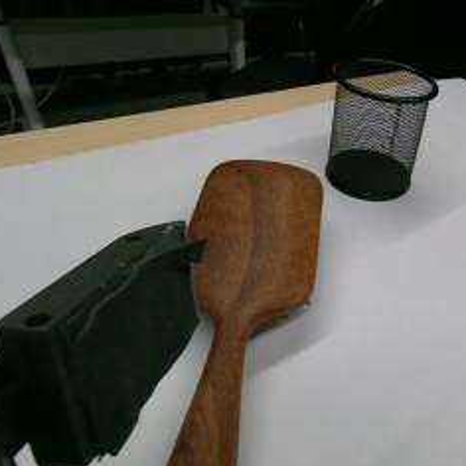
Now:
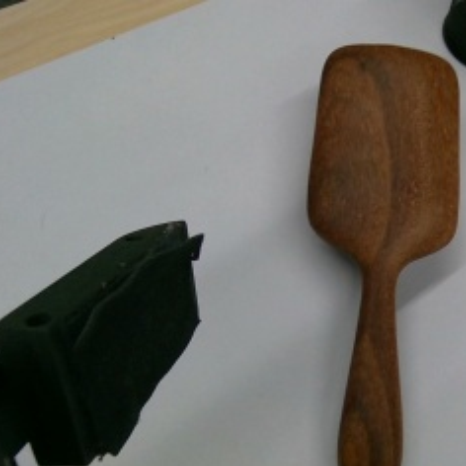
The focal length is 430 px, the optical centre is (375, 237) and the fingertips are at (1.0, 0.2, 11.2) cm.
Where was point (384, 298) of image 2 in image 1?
[232, 346]
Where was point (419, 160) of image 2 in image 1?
[278, 235]
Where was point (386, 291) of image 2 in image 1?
[234, 339]
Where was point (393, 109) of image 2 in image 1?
[261, 199]
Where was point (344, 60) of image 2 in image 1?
[226, 168]
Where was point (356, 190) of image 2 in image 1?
[218, 255]
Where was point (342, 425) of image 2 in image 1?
out of view
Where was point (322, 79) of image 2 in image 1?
[206, 182]
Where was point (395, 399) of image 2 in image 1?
[229, 444]
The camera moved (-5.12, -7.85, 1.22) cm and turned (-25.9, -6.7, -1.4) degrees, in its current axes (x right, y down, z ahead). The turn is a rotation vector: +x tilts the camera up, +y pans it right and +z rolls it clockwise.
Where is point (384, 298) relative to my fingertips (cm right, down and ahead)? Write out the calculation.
In image 1: (232, 346)
Lens distortion: small
With the camera's turn undone = (232, 346) rotated by (25.9, 6.7, 1.4) degrees = (288, 145)
Parallax in y = 145 − 298 = -153 px
Pixels from centre = 145 − 237 = -92 px
Depth = (focal length × move down − pixels from centre × move ahead) / parallax = (430 × (-7.85) − (-92) × 1.22) / (-153) = (-3375.5 − (-112.24)) / (-153) = -3263.26 / (-153) = 21.3 cm
Right of the camera = (x − centre x) × depth / focal length = (384 − 375) × 21.3 / 430 = 0.4 cm
Down from the camera = (y − centre y) × depth / focal length = (298 − 237) × 21.3 / 430 = 3.0 cm
Offset = (right, down, depth) − fingertips = (0.4, 3.0, 21.3) − (1.0, 0.2, 11.2) = (-0.6, 2.8, 10.1) cm
If I closed now, would that point be between the fingertips? no
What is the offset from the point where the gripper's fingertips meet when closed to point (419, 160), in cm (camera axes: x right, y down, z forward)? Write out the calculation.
In image 1: (278, 235)
Lens distortion: small
With the camera's turn undone = (278, 235) rotated by (25.9, 6.7, 1.4) degrees = (325, 26)
Parallax in y = 26 − 160 = -134 px
Pixels from centre = 26 − 237 = -211 px
Depth = (focal length × move down − pixels from centre × move ahead) / parallax = (430 × (-7.85) − (-211) × 1.22) / (-134) = (-3375.5 − (-257.42)) / (-134) = -3118.08 / (-134) = 23.3 cm
Right of the camera = (x − centre x) × depth / focal length = (419 − 375) × 23.3 / 430 = 2.4 cm
Down from the camera = (y − centre y) × depth / focal length = (160 − 237) × 23.3 / 430 = -4.2 cm
Offset = (right, down, depth) − fingertips = (2.4, -4.2, 23.3) − (1.0, 0.2, 11.2) = (1.4, -4.4, 12.1) cm
If I closed now, would that point be between the fingertips? no
